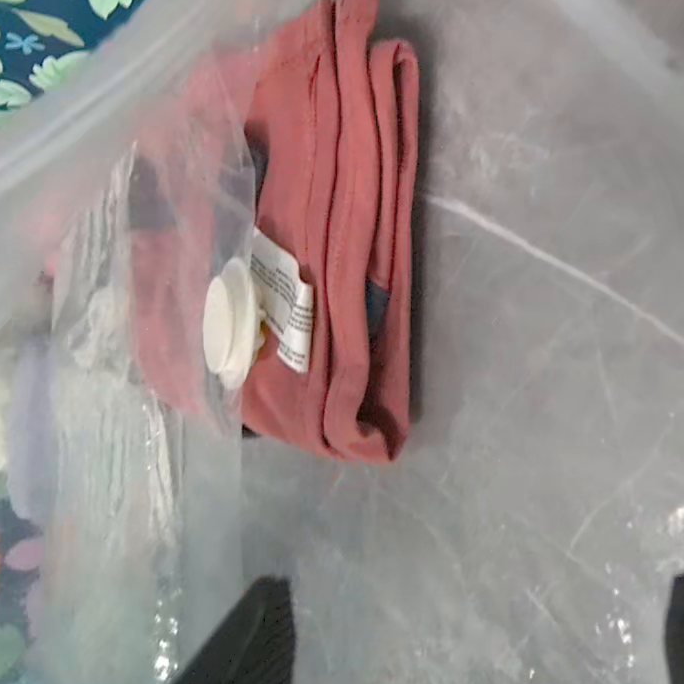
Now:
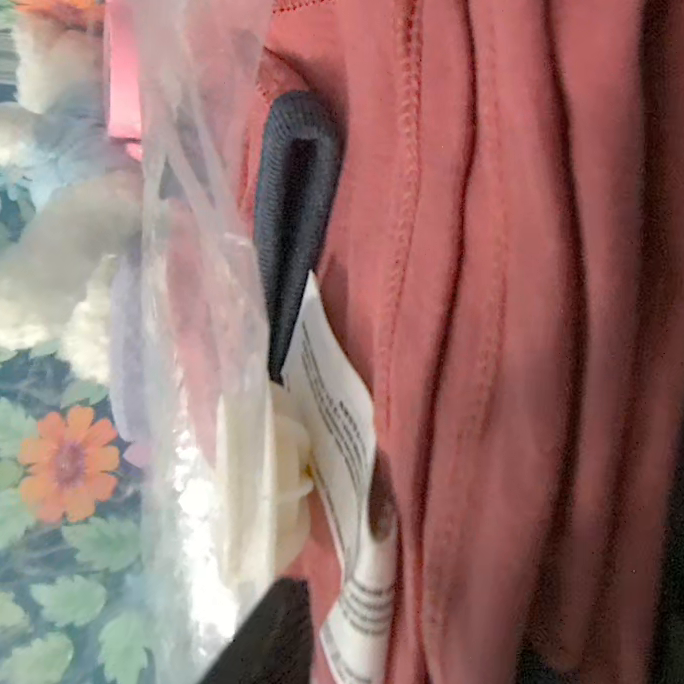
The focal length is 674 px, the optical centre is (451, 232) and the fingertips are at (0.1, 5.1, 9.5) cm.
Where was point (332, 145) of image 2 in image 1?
[257, 159]
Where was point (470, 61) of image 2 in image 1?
[339, 97]
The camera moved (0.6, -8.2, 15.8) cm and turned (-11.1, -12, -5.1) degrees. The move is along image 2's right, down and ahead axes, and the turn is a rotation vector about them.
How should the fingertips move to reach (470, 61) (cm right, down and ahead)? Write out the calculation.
Same point in image 1: (339, 97)
Lens distortion: small, but non-square pixels can throw off triangulation
Estimated depth ≈ 8.8 cm
Right of the camera = (x − centre x) × depth / focal length = (470 − 451) × 8.8 / 674 = 0.2 cm
Down from the camera = (y − centre y) × depth / focal length = (61 − 232) × 8.8 / 674 = -2.2 cm
From the fingertips = (right, down, depth) − fingertips = (0.2, -2.2, 8.8) − (0.1, 5.1, 9.5) = (0.1, -7.3, -0.7) cm
Between the fingers? no
